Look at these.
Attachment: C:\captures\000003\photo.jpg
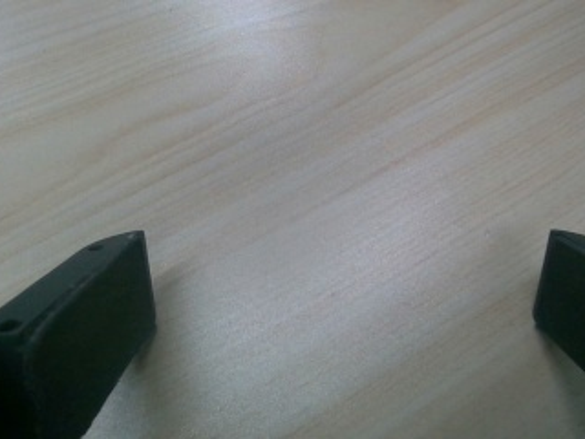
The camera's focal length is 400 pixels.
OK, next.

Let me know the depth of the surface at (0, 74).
13.7 cm

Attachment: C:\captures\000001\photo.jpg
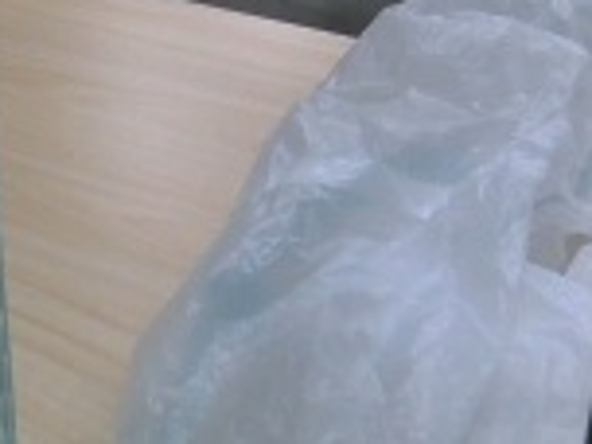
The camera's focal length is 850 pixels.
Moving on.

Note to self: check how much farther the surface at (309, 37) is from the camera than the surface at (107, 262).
13.8 cm

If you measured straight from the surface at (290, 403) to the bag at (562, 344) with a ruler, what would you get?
6.7 cm

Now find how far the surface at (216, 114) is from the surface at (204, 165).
3.9 cm

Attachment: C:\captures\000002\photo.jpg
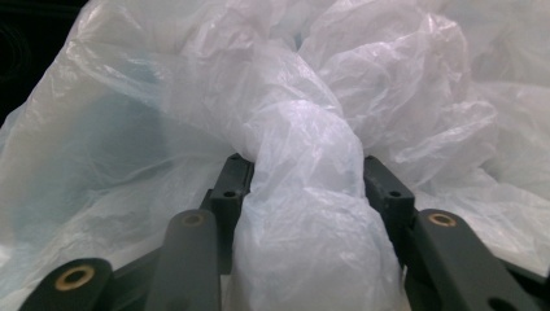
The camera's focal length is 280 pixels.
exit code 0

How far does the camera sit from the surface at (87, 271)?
6.1 cm

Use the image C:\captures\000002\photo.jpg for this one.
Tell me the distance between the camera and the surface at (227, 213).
8.4 cm

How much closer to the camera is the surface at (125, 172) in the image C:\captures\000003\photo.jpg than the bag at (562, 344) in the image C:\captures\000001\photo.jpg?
8.8 cm

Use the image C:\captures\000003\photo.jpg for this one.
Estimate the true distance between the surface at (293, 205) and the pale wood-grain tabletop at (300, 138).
2.4 cm

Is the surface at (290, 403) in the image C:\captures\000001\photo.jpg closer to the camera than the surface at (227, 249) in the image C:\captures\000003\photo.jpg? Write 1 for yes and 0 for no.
0

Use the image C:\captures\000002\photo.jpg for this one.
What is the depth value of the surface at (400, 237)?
8.5 cm

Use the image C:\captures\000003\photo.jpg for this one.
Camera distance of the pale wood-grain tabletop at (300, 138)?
12.5 cm

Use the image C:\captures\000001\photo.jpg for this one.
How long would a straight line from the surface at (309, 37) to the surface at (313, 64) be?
2.7 cm

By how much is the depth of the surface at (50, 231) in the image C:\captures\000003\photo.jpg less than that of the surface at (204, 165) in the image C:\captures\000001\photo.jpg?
25.9 cm

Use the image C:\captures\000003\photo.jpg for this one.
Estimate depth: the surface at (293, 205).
11.6 cm

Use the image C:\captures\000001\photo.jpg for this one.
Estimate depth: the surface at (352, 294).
22.2 cm

